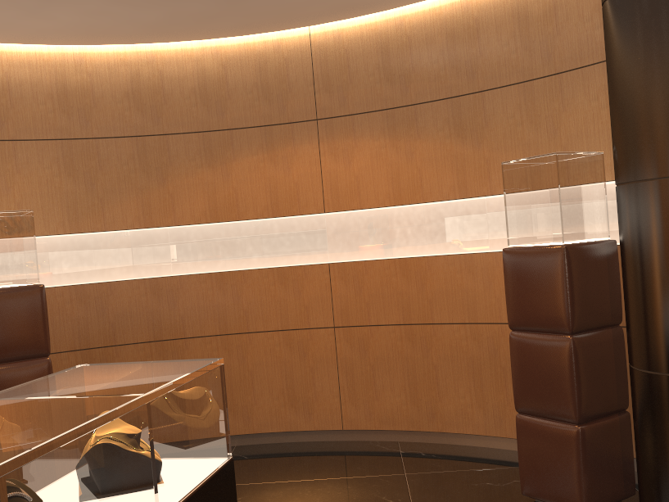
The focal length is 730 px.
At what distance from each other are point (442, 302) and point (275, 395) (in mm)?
1577

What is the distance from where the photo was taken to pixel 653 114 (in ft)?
10.3

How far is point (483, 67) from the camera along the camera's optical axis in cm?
521

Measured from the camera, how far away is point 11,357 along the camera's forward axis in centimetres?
466

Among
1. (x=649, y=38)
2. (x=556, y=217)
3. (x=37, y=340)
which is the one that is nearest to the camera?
(x=649, y=38)

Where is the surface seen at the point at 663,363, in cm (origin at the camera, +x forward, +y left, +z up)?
(317, -141, -48)

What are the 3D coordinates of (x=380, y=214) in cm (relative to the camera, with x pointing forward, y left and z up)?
(567, -36, 28)

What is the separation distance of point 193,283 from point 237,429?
4.09ft

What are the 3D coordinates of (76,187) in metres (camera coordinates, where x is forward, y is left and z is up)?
(5.68, 2.04, 0.51)

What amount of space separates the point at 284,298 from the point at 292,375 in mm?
631

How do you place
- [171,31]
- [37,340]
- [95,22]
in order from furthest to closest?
[171,31], [95,22], [37,340]

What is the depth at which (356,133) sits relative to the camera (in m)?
5.71

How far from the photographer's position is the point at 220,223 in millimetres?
5903

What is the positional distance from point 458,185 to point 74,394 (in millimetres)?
3726

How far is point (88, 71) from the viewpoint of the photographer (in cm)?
572

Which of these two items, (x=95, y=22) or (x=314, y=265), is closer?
(x=95, y=22)

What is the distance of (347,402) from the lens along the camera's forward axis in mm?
5812

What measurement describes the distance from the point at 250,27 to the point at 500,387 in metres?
3.28

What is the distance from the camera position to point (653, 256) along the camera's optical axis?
3171 mm

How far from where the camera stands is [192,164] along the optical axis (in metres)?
5.88

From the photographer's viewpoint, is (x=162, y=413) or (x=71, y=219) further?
(x=71, y=219)

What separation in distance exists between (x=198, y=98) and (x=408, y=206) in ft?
6.30

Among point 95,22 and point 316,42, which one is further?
point 316,42
